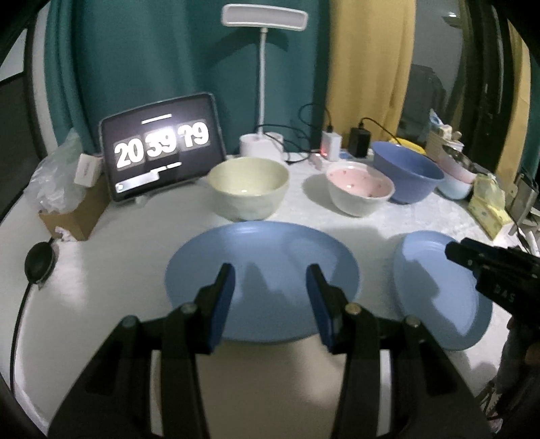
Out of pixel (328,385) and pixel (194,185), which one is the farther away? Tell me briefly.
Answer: Pixel (194,185) is the more distant one.
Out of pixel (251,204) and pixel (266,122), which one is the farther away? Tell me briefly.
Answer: Pixel (266,122) is the more distant one.
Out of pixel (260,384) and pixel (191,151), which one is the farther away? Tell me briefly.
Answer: Pixel (191,151) is the more distant one.
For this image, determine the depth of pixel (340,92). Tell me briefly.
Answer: Somewhere near 38.1 cm.
